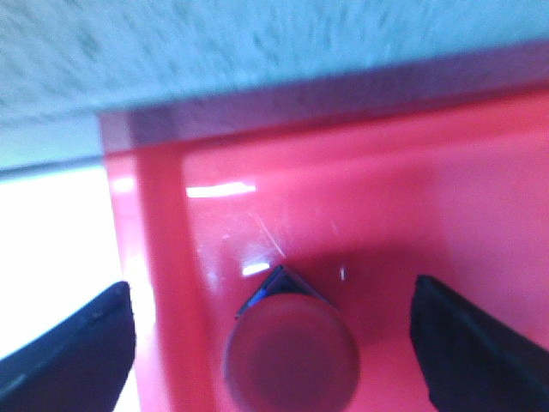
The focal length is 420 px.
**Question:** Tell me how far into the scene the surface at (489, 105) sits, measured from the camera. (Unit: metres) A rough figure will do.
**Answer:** 0.19 metres

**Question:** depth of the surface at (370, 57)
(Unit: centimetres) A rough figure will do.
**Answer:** 10 centimetres

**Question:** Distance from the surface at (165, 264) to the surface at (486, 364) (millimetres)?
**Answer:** 128 millimetres

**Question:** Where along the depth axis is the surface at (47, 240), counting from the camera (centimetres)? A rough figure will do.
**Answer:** 20 centimetres

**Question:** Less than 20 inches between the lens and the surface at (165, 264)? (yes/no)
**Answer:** yes

